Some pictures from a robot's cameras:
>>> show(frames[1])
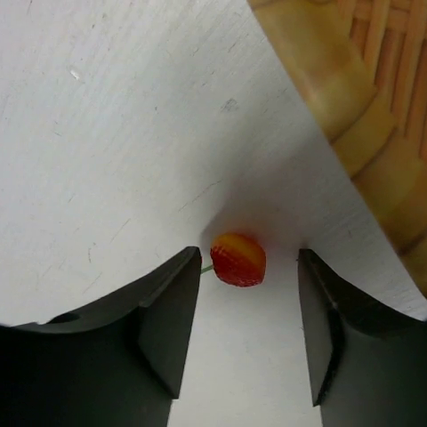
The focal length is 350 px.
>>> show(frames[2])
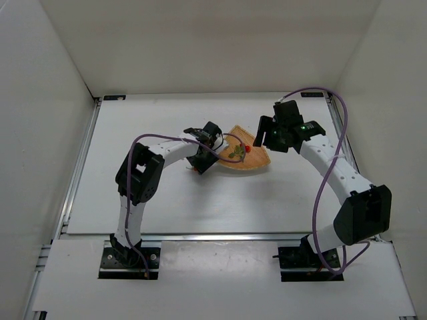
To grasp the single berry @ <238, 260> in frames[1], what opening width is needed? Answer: 2.2 cm
